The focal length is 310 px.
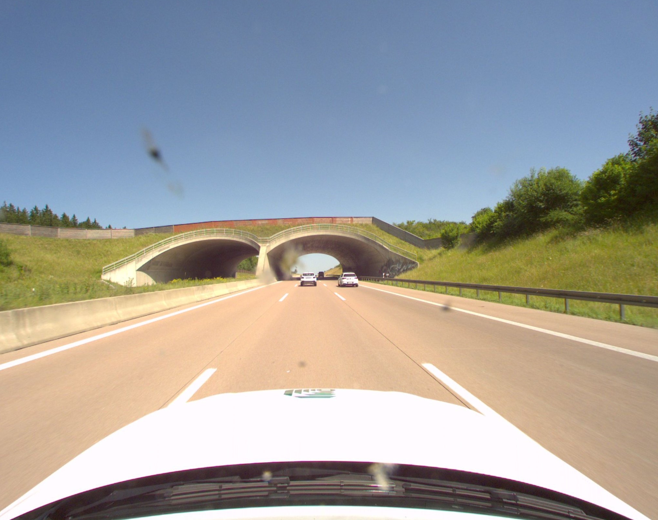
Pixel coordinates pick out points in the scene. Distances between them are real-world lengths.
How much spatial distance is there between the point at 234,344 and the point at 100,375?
2.54 m

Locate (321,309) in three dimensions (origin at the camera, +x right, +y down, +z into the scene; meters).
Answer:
(-0.38, 2.02, 12.97)

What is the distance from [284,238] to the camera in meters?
56.7

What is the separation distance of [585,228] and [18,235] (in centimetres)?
7224

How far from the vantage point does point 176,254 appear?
2345 inches

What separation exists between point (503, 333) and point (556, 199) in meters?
25.4

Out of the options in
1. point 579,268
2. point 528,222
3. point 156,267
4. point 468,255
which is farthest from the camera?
point 156,267

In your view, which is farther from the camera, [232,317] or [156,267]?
[156,267]

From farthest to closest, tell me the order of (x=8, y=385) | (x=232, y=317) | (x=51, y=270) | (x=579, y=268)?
(x=51, y=270), (x=579, y=268), (x=232, y=317), (x=8, y=385)

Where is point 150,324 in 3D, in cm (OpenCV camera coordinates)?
(-553, 197, 923)

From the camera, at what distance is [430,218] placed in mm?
63989

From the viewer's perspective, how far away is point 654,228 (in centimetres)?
1749

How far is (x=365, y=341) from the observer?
692 centimetres

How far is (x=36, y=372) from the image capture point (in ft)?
15.1

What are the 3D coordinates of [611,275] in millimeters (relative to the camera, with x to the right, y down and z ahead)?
(12641, 703, 15265)

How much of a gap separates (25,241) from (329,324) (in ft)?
200

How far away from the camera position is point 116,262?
48.8m

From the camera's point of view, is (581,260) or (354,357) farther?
(581,260)

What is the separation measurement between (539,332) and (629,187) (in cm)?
1926

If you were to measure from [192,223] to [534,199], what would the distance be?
55.6 m

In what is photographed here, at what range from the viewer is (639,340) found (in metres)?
7.12

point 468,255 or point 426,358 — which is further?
point 468,255

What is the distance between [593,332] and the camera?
799 cm
